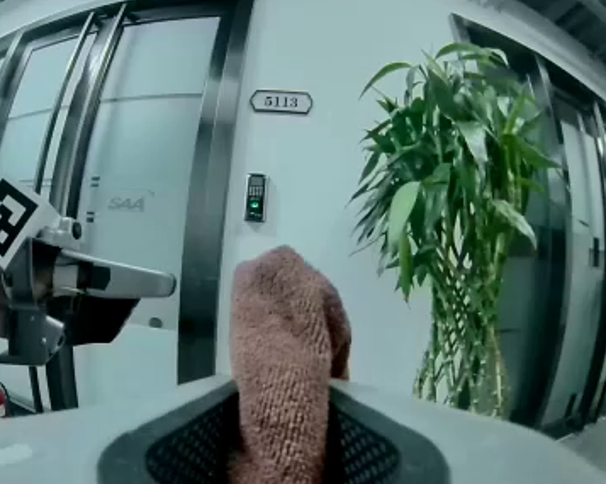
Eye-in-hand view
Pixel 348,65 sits 42.2 in from the camera.
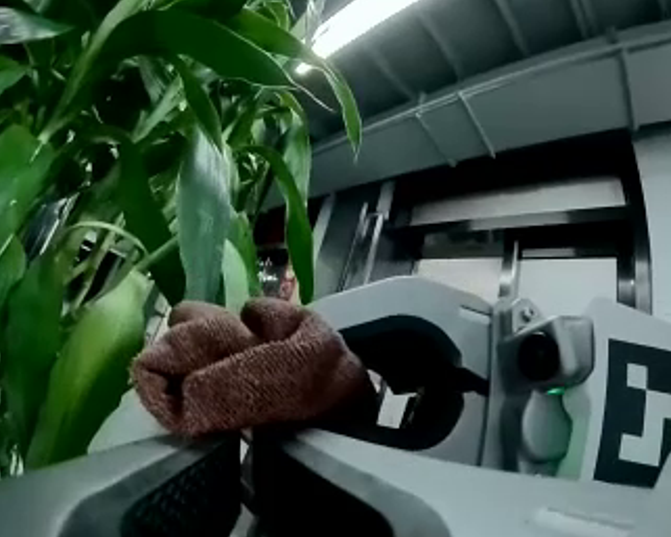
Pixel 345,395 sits 4.6 in from the camera.
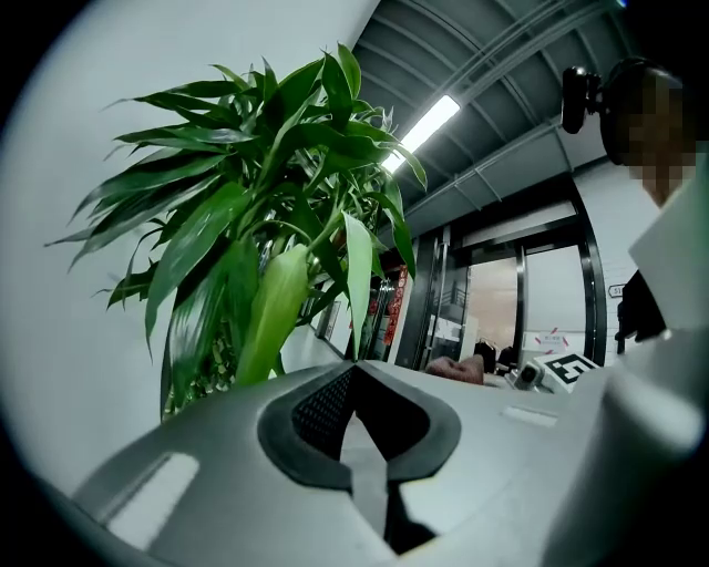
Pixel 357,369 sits 3.8 in from the camera.
